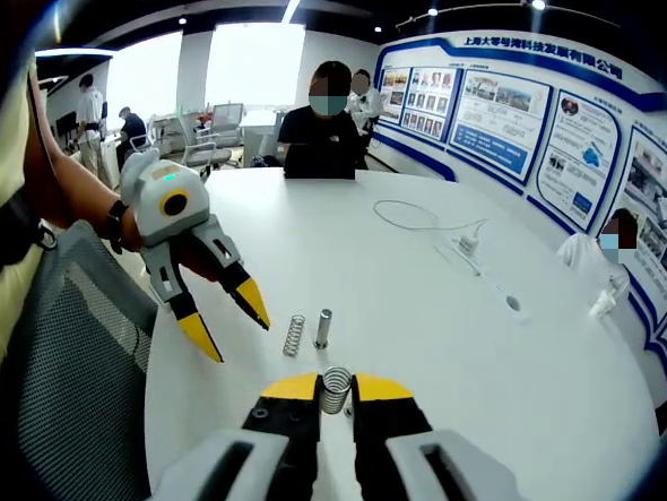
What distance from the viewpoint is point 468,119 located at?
6.874 ft

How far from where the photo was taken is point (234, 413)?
176 mm

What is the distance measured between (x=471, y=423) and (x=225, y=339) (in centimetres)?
30.6

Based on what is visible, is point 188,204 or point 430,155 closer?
point 188,204

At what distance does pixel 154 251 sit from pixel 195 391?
0.482 ft

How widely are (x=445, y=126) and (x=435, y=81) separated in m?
0.732

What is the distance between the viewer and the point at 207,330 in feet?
0.565

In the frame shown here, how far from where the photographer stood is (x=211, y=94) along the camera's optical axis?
3.234 m

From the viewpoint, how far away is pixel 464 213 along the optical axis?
69.3 cm

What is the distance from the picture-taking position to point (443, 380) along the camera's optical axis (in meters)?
0.232

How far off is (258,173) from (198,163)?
71.56 inches

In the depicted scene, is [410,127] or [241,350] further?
[410,127]

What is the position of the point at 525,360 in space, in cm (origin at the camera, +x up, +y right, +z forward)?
(-16.9, 30.4, 25.4)

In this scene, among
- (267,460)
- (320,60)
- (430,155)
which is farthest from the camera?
(320,60)

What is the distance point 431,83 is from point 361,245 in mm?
3366

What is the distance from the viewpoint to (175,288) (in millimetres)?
175

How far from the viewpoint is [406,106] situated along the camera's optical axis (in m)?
3.141

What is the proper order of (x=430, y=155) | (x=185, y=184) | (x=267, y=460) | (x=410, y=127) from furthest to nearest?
(x=410, y=127), (x=430, y=155), (x=185, y=184), (x=267, y=460)

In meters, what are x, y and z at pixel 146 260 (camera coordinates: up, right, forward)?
(-0.007, -0.175, 0.172)

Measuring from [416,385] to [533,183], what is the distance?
7.397 ft

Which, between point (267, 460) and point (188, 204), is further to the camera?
point (188, 204)

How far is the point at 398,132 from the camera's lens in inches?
136.93

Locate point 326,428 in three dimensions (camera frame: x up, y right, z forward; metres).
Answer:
(-0.168, -0.008, 0.180)
